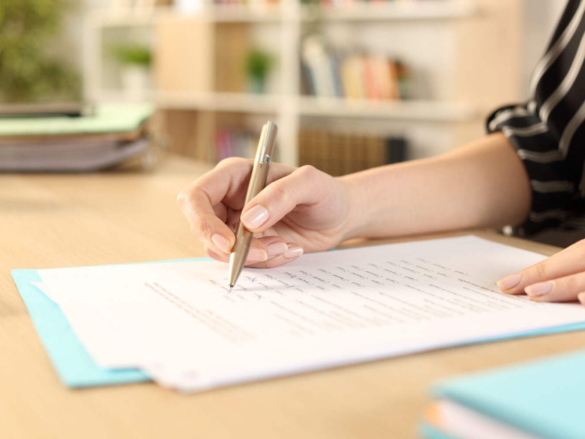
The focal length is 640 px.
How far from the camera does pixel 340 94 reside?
10.0 ft

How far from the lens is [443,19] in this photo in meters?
2.94

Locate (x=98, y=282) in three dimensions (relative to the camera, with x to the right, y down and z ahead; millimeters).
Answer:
(-167, 54, 544)

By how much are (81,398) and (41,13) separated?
438 cm

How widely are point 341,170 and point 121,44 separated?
202 centimetres

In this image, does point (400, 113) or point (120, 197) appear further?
point (400, 113)

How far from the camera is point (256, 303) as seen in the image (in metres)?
0.49

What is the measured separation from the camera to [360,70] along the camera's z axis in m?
2.95

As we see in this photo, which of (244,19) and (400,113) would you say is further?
(244,19)

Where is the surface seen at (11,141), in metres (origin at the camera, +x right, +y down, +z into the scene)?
(-0.54, -0.15, 1.21)

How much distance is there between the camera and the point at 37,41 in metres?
4.22

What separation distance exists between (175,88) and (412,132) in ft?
4.85

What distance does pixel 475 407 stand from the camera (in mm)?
256

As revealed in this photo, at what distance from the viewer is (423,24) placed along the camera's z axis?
3.03 m

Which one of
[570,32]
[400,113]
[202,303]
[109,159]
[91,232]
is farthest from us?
[400,113]

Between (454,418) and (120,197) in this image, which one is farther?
(120,197)

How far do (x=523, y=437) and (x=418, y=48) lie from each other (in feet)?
9.91

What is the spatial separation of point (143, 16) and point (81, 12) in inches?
39.8

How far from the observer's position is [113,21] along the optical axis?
407 centimetres

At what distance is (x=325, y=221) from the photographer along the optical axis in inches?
27.1

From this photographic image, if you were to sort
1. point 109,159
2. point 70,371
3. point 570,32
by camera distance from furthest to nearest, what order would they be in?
point 109,159, point 570,32, point 70,371

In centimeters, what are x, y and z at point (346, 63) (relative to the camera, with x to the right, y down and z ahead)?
(25, -73, 300)

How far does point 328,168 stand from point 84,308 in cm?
276
